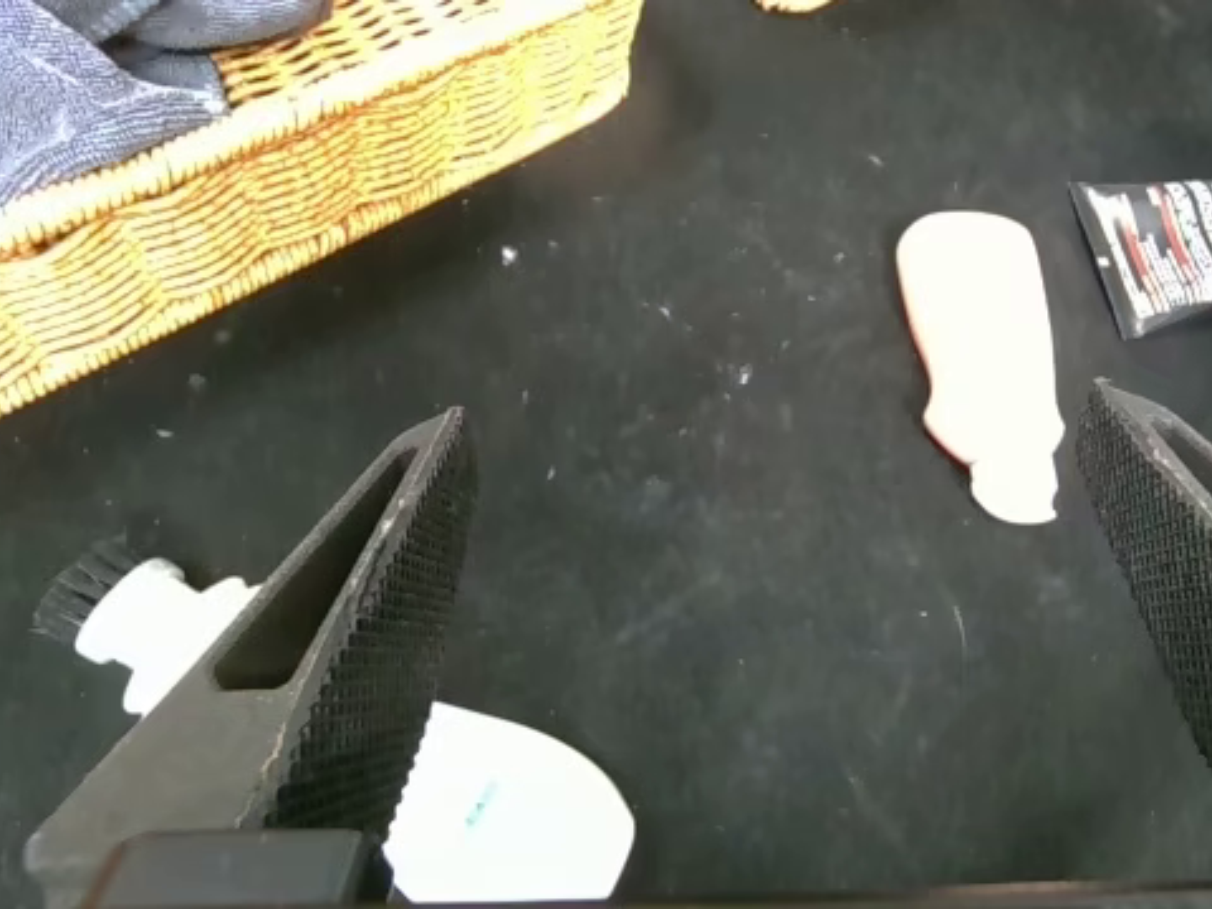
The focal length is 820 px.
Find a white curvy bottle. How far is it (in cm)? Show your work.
Position in the image: (965, 253)
Edges: (960, 212), (1012, 520)
Size in the image = sqrt((1012 - 960)^2 + (520 - 212)^2) = 312 px
Real size: about 11.6 cm
Depth = focal length * real size / size in the image = 820 * 11.6 / 312 = 30.5 cm
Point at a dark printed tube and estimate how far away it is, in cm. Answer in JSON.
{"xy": [1195, 241], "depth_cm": 34.8}
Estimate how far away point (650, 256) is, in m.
0.289
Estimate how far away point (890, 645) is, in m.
0.266
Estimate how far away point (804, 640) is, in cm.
25.9
